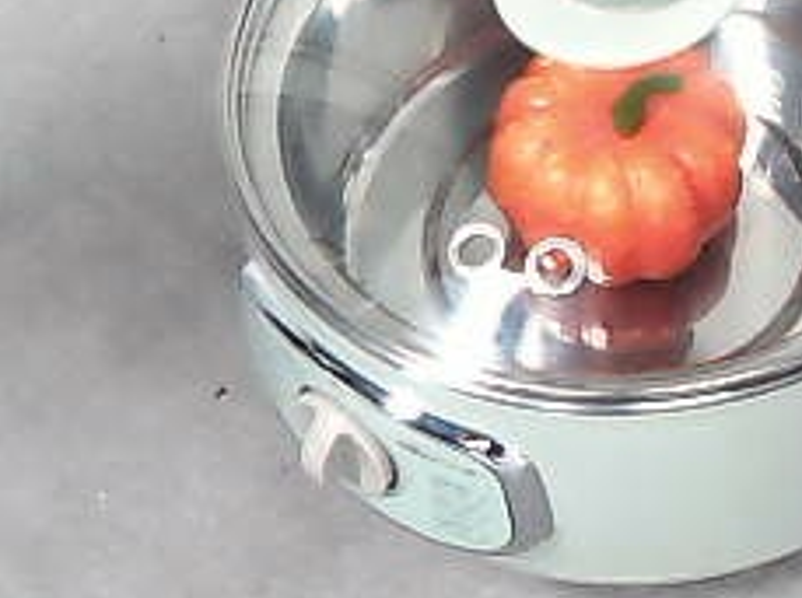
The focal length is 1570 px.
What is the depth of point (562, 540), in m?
0.472
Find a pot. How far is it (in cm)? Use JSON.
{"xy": [404, 393], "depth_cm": 43.7}
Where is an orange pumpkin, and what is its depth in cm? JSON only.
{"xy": [614, 162], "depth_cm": 47.8}
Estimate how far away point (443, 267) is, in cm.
54.2
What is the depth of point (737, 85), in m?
0.543
